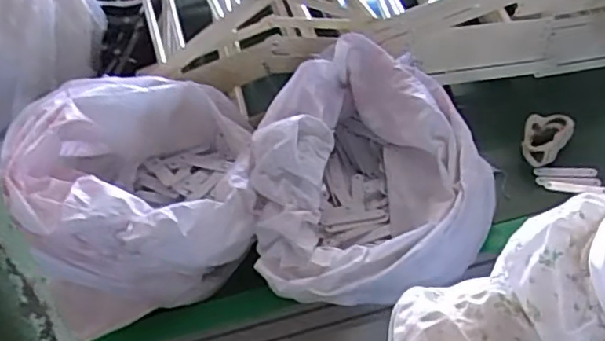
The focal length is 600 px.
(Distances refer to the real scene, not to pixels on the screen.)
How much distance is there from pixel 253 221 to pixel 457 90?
1.635ft

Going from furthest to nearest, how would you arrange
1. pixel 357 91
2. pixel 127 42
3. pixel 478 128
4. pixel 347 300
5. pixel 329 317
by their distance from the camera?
pixel 127 42 > pixel 478 128 > pixel 357 91 > pixel 329 317 > pixel 347 300

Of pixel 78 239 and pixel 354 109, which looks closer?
pixel 78 239

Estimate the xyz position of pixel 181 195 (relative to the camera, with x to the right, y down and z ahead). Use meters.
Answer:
(-0.165, 0.035, 0.859)

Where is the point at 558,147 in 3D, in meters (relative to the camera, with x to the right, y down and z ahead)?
(0.385, -0.035, 0.867)

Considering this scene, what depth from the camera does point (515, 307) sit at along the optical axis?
15.21 inches

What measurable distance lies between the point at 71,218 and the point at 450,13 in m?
0.62

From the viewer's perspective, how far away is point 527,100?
41.13 inches

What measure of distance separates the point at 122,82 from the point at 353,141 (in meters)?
0.35

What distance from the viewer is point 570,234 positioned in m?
0.35

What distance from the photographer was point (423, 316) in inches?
14.84

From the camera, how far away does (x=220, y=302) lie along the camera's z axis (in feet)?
2.54

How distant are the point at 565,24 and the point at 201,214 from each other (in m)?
0.69

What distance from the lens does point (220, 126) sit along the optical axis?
0.92m

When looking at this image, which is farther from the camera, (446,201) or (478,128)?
(478,128)

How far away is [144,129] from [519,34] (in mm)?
618

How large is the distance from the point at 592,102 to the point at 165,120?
28.43 inches

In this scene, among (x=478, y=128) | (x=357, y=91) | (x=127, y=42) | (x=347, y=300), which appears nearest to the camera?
(x=347, y=300)

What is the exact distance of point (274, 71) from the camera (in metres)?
1.03

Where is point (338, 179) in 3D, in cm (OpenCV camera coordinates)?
(5.6, 1.3, 89.0)

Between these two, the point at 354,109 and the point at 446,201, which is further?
the point at 354,109

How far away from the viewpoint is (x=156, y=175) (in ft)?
2.98

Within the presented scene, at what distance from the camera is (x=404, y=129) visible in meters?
0.83
